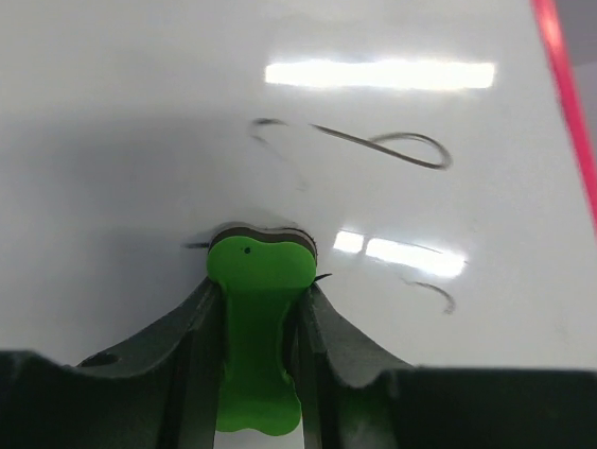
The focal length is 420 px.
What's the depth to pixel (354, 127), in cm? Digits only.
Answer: 14.2
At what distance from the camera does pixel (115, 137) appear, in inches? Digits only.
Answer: 5.5
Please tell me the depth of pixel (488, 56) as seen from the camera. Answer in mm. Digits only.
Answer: 142
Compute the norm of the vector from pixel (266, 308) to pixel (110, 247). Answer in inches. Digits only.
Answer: 2.3
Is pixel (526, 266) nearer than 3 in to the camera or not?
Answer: nope
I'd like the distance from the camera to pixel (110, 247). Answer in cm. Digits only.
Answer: 14.2
